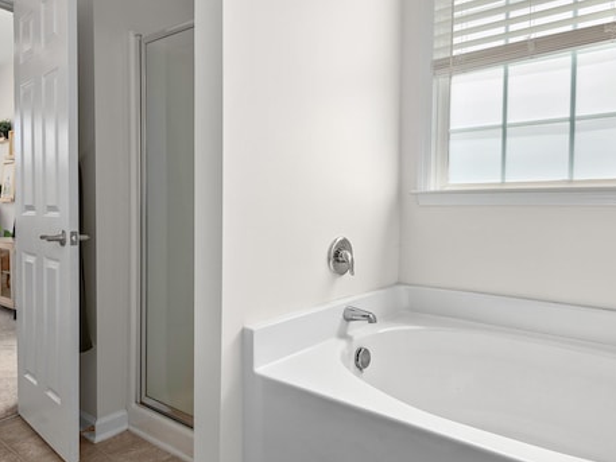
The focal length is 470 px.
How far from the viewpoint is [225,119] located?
131 cm

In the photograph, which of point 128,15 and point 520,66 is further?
point 128,15

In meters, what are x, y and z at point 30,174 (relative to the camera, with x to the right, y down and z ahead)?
(-1.24, -0.26, 2.16)

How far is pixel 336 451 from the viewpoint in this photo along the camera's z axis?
1.15 m

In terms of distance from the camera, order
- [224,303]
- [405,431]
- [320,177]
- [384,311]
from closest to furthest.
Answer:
1. [405,431]
2. [224,303]
3. [320,177]
4. [384,311]

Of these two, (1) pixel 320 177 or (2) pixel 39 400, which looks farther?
(2) pixel 39 400

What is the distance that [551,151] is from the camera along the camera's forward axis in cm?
175

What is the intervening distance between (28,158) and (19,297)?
68cm

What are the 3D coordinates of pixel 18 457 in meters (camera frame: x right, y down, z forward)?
(-1.16, 0.91, 1.95)

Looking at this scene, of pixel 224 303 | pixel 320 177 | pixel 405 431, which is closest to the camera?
pixel 405 431

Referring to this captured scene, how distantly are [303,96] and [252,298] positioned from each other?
0.69 metres

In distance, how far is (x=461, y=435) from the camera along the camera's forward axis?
3.13 ft

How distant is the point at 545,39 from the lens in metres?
1.70

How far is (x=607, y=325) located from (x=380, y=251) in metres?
0.87

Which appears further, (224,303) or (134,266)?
(134,266)

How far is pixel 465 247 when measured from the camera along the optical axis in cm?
192

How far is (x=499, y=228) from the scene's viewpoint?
1814mm

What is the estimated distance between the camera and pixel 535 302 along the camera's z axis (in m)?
1.71

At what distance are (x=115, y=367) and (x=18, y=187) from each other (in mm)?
953

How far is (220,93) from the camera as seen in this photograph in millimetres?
1304

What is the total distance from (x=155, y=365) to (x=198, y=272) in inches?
40.5

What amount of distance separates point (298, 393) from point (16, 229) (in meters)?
1.79

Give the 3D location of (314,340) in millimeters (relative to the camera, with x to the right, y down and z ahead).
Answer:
(25, 366, 1574)
